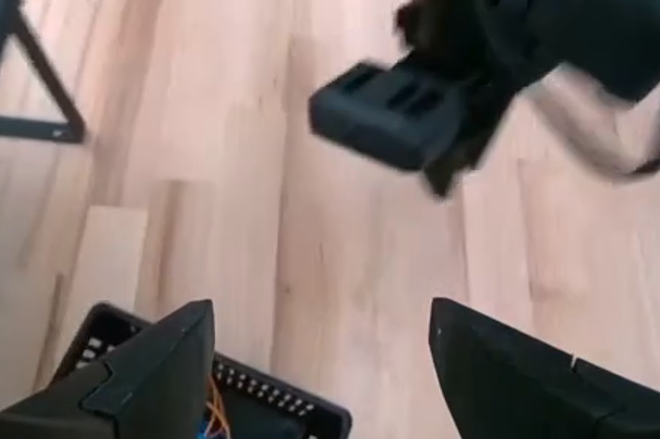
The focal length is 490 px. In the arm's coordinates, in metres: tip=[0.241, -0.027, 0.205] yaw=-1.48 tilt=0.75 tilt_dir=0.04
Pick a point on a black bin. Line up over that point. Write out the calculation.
Black bin: at (247, 424)
Spot straight below the gripper: (288, 394)
Offset right in the picture ≈ -0.023 m
Offset up in the picture ≈ -0.014 m
Picture right, in the arm's axes = (cos(yaw), sin(yaw)) = (cos(-1.48), sin(-1.48)) = (0.091, -0.996)
Picture up, in the arm's axes = (-sin(yaw), cos(yaw)) = (0.996, 0.091)
Move = offset right * picture right + offset up * picture up = -0.023 * (0.091, -0.996) + (-0.014) * (0.996, 0.091) = (-0.016, 0.022) m
Goal = tip + move = (0.241, -0.027) + (-0.016, 0.022) = (0.225, -0.005) m
Length of the move = sqrt((-0.016)^2 + 0.022^2) = 0.027 m
Lined up before the move (within 0.02 m)? 0.027 >= 0.02, so no
